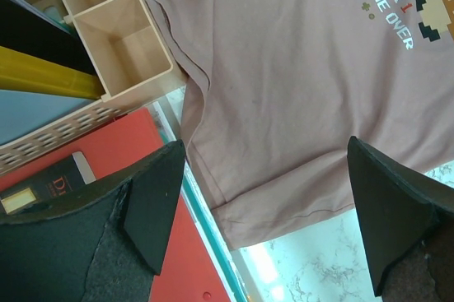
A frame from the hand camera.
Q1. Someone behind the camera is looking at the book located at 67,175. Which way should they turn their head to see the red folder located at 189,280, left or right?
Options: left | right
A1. right

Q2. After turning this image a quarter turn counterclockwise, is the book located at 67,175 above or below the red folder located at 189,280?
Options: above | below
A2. below

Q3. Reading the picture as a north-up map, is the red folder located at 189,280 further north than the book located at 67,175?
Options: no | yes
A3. no

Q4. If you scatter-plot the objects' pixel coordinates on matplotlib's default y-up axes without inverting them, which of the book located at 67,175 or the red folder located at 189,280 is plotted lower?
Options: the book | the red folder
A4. the book

